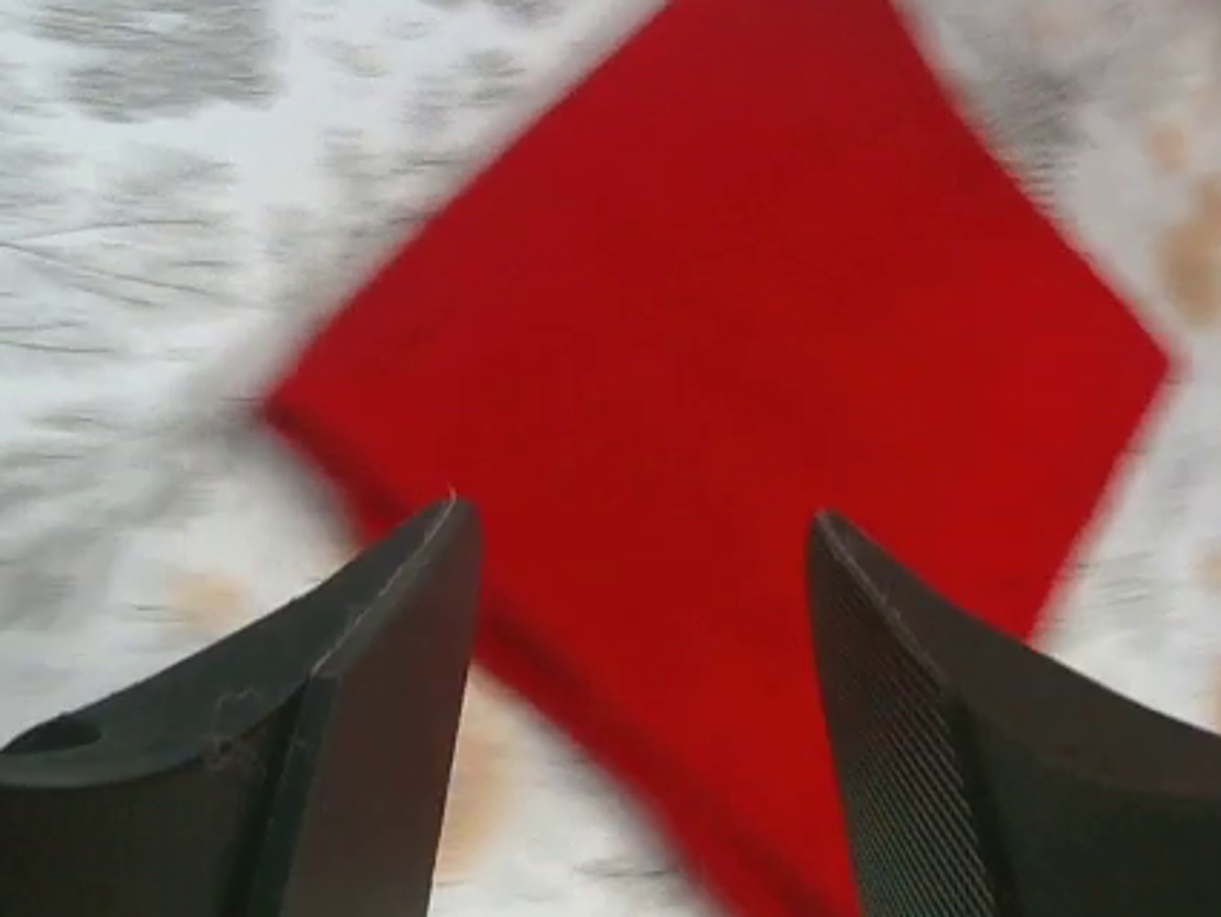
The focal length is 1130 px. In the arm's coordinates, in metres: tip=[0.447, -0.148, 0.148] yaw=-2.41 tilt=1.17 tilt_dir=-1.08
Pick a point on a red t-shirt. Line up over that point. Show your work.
Red t-shirt: at (723, 351)
Spot straight below the gripper: (350, 574)
Gap right in the picture ≈ 0.101 m
Gap up in the picture ≈ 0.066 m
Picture right, in the arm's axes = (cos(yaw), sin(yaw)) = (cos(-2.41), sin(-2.41)) = (-0.744, -0.668)
Picture up, in the arm's axes = (-sin(yaw), cos(yaw)) = (0.668, -0.744)
Move = gap right * picture right + gap up * picture up = 0.101 * (-0.744, -0.668) + 0.066 * (0.668, -0.744) = (-0.031, -0.117) m
New position = tip + move = (0.447, -0.148) + (-0.031, -0.117) = (0.416, -0.265) m
Length of the move = sqrt((-0.031)^2 + (-0.117)^2) = 0.121 m
Lined up already (within 0.02 m)? 0.121 >= 0.02, so no
